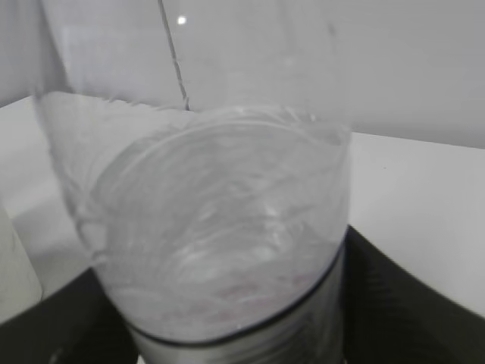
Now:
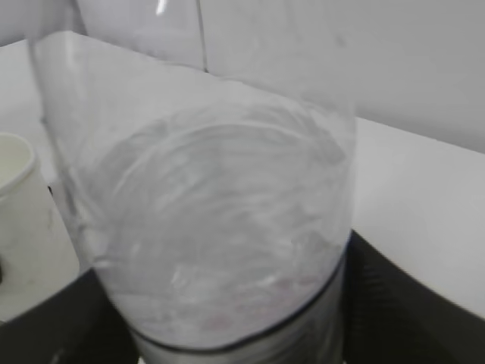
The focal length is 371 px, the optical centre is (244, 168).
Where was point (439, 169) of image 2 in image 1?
[426, 165]
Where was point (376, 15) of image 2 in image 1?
[338, 25]
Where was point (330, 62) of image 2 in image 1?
[302, 77]
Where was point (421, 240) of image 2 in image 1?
[416, 235]
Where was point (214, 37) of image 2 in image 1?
[188, 71]
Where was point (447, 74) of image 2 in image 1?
[417, 71]
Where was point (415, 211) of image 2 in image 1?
[406, 208]
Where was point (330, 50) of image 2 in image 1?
[301, 65]
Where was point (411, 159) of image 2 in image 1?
[395, 159]
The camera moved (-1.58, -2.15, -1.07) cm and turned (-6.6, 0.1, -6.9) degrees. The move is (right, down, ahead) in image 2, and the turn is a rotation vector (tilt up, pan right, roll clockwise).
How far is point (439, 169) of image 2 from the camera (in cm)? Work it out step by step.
In image 1: (426, 165)
Lens distortion: small
With the camera's turn undone = (426, 165) rotated by (6.6, -0.1, 6.9) degrees = (428, 144)
Parallax in y = 144 - 169 = -25 px
Pixels from centre = 144 - 168 = -24 px
Depth = (focal length * move down - pixels from centre * move ahead) / parallax = (371 * (-2.15) - (-24) * (-1.07)) / (-25) = (-797.65 - 25.68) / (-25) = -823.33 / (-25) = 32.9 cm
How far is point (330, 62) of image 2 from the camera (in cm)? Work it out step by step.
In image 1: (302, 77)
Lens distortion: small
With the camera's turn undone = (302, 77) rotated by (6.6, -0.1, 6.9) degrees = (317, 38)
Parallax in y = 38 - 62 = -24 px
Pixels from centre = 38 - 168 = -130 px
Depth = (focal length * move down - pixels from centre * move ahead) / parallax = (371 * (-2.15) - (-130) * (-1.07)) / (-24) = (-797.65 - 139.1) / (-24) = -936.75 / (-24) = 39.0 cm
